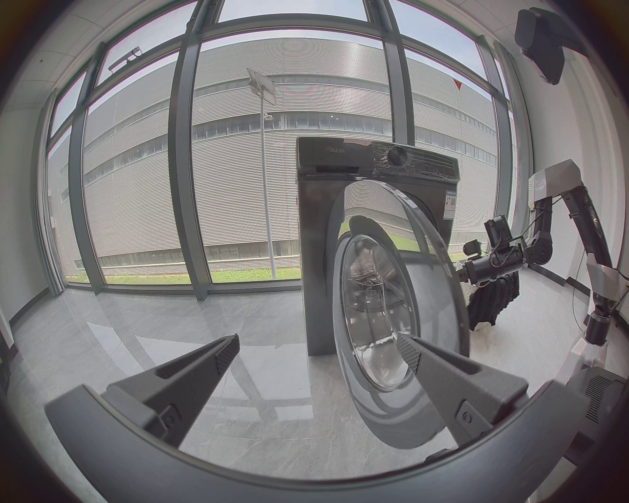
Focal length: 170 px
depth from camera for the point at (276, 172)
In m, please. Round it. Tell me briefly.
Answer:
The point at (276, 172) sits about 1.01 metres away.
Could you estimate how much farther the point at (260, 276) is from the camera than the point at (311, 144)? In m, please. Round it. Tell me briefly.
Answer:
0.84 metres.
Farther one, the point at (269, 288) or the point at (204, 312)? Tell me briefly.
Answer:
That's the point at (269, 288).
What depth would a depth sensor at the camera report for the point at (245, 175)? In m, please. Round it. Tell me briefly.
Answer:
1.00 metres, roughly.
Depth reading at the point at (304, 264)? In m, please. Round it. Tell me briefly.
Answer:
Looks like 0.52 metres.
